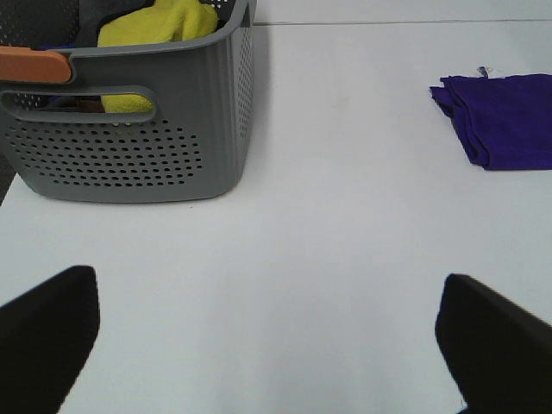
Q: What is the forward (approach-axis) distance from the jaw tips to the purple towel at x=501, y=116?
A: 35.6 centimeters
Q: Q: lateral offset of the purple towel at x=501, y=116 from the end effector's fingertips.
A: right by 25.1 centimeters
